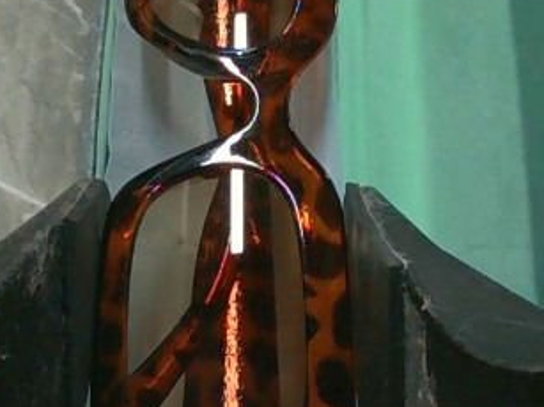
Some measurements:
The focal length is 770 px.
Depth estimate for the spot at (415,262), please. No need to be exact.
The spot at (415,262) sits about 0.10 m away.

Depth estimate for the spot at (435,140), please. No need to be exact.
The spot at (435,140) sits about 0.18 m away.

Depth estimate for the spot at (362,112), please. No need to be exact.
The spot at (362,112) sits about 0.19 m away.

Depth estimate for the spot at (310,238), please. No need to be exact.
The spot at (310,238) sits about 0.14 m away.

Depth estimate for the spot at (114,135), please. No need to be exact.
The spot at (114,135) sits about 0.15 m away.

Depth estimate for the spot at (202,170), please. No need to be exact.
The spot at (202,170) sits about 0.14 m away.

